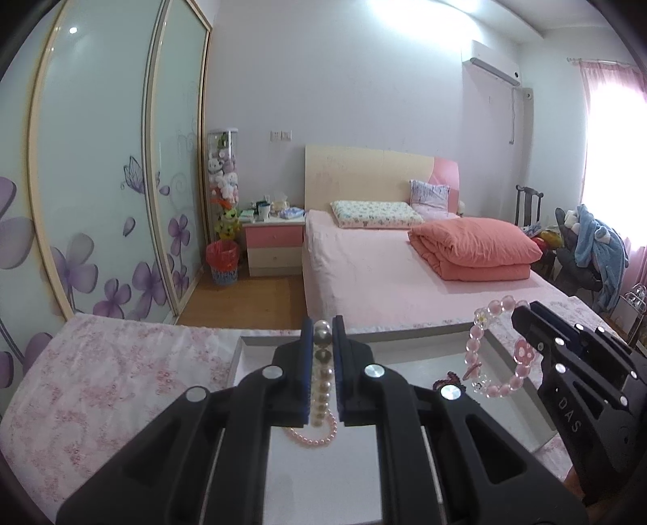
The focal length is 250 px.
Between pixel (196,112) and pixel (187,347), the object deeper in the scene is pixel (196,112).
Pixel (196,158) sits 1.69 m from the camera.
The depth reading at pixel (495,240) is 1.04 m.
